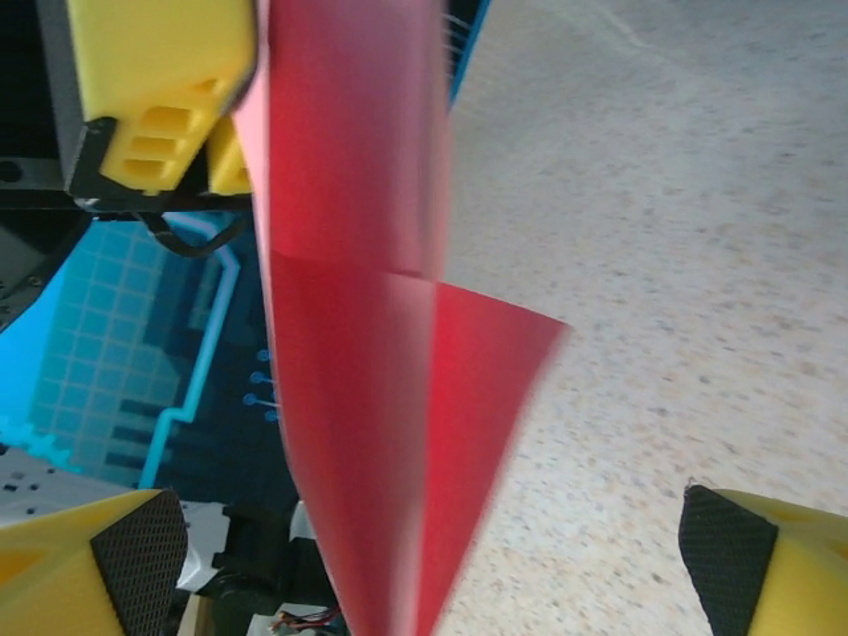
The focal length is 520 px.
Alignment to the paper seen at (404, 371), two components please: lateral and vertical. 0.5 centimetres to the left; 2.3 centimetres up
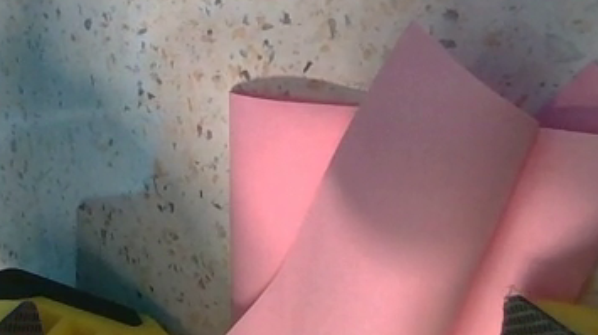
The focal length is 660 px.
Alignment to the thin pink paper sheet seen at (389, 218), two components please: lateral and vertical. 1.7 centimetres to the right; 1.2 centimetres up
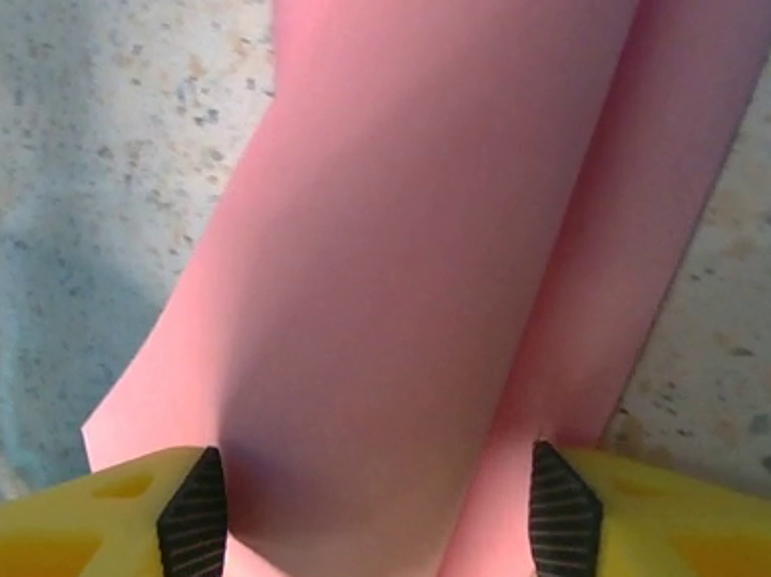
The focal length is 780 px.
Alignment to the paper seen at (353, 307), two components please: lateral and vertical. 0.3 centimetres to the left; 2.3 centimetres up
